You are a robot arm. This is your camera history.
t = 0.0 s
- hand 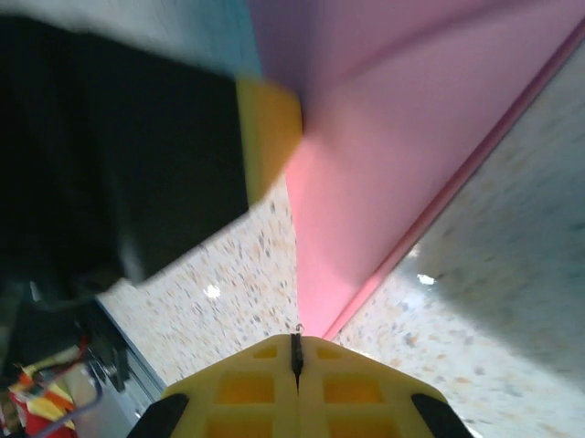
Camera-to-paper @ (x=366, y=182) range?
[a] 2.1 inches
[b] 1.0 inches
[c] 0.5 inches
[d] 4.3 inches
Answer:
d
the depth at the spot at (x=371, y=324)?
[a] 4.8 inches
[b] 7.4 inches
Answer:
a
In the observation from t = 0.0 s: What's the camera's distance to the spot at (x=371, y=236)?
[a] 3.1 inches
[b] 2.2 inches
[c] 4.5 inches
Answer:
c
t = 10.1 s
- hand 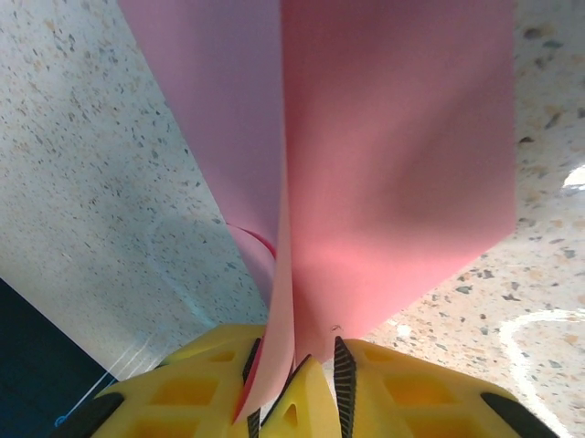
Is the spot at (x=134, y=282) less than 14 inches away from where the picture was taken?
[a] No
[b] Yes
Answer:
b
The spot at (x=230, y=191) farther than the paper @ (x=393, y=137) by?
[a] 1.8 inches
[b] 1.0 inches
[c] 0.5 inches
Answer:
a
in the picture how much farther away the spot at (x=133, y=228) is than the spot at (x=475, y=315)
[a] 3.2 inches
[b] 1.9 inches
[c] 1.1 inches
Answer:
a
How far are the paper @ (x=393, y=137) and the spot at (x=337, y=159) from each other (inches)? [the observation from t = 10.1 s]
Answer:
0.6 inches
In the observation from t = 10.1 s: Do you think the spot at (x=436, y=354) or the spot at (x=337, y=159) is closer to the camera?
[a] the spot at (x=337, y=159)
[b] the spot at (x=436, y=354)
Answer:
a
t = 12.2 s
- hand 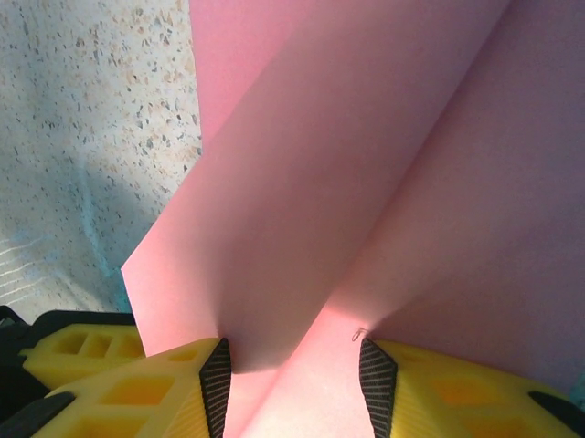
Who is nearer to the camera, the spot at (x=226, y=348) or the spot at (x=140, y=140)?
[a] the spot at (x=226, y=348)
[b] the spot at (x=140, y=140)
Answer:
a
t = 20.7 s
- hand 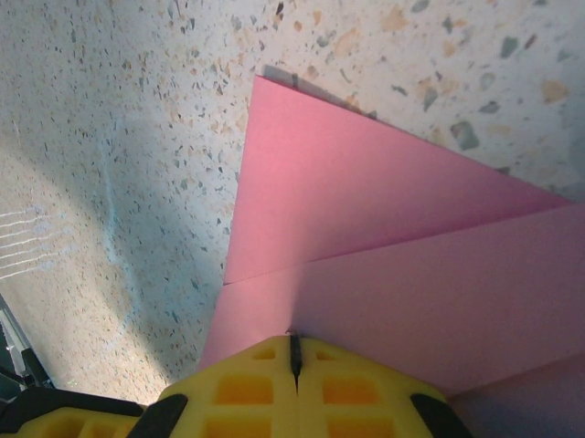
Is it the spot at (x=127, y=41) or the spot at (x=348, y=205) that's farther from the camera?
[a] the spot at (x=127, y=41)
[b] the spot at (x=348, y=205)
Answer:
a
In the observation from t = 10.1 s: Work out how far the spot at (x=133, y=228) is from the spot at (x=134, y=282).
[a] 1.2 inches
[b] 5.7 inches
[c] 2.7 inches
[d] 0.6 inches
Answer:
c
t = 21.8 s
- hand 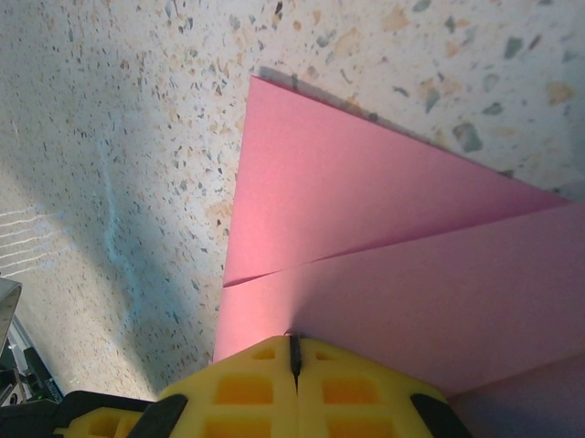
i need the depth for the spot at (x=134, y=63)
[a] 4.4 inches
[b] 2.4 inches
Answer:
a
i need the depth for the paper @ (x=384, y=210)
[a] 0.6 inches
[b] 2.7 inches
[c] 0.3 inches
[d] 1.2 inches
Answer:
b
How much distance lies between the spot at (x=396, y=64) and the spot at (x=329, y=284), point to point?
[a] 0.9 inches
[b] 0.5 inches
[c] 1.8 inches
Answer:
c
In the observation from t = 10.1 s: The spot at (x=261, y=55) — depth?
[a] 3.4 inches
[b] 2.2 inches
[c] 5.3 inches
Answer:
a
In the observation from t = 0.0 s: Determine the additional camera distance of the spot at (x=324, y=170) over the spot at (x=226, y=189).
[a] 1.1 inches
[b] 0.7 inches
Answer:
a
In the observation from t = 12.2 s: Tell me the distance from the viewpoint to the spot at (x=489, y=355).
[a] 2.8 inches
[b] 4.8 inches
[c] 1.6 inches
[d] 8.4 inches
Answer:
a
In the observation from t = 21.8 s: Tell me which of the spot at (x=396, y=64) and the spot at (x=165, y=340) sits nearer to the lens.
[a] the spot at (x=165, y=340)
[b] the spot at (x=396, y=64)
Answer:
b
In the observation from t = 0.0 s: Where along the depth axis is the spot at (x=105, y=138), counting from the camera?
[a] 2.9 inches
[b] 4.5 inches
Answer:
a
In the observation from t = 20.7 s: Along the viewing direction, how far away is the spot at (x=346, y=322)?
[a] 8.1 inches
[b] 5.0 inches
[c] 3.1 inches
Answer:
c
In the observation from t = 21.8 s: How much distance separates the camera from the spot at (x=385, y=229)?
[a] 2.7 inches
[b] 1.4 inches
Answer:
a
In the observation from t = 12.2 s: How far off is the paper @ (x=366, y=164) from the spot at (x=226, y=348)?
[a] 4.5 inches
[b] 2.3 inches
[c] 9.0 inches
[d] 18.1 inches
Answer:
b
